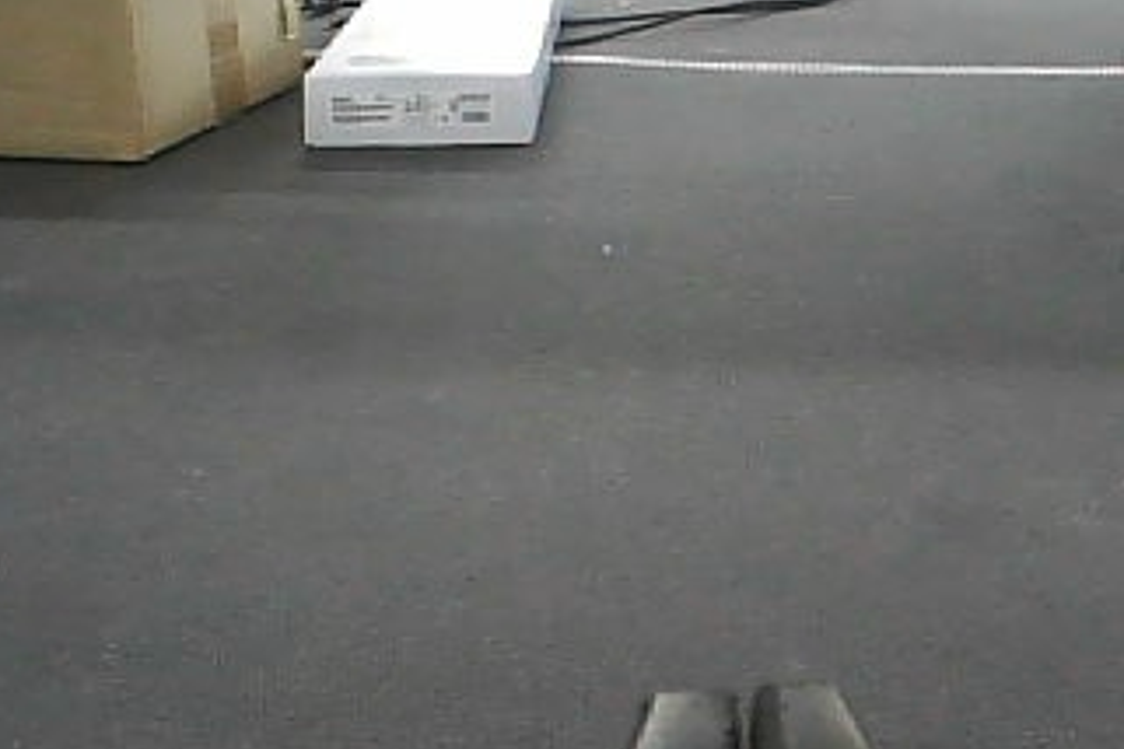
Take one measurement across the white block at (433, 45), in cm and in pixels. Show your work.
Physical size: about 14.4 cm
Endpoints: (330, 45), (551, 45)
Size in the image = 551 - 330 = 221 px
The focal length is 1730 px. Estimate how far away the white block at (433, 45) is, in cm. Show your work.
Depth = focal length * physical size / size in the image = 1730 * 14.4 / 221 = 112.7 cm
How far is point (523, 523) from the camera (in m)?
0.587
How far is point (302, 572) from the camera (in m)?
0.554
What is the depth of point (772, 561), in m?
0.560
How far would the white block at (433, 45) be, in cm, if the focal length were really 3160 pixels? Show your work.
Depth = focal length * physical size / size in the image = 3160 * 14.4 / 221 = 205.9 cm
